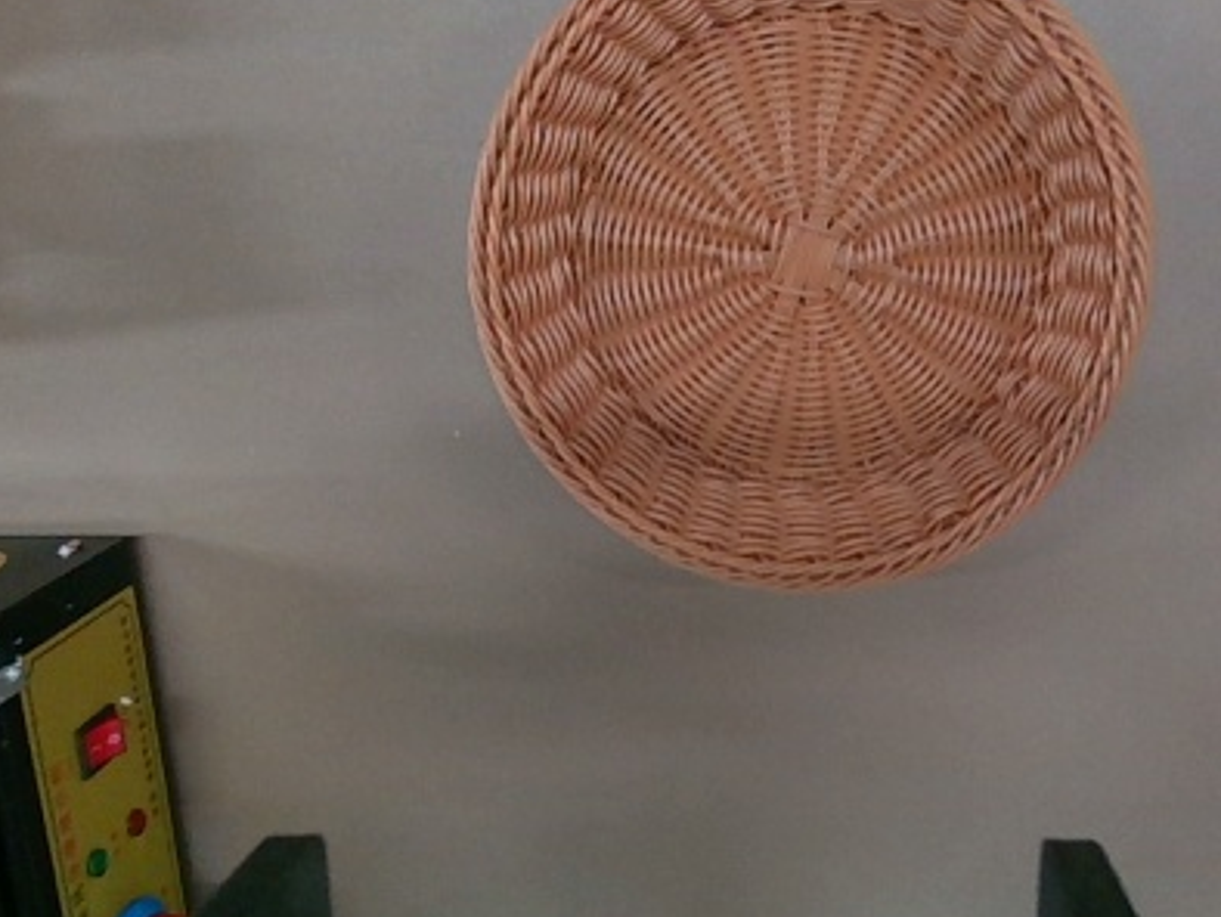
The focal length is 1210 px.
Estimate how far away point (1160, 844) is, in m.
0.65
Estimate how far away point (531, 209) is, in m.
0.53
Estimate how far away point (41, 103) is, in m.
0.56
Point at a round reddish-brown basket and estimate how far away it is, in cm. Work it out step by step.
Pixel: (813, 199)
Opposite edges: (472, 244), (1148, 244)
Size in the image = 1148 − 472 = 676 px
Physical size ≈ 28.8 cm
Depth = focal length × physical size ÷ size in the image = 1210 × 28.8 ÷ 676 = 51.6 cm
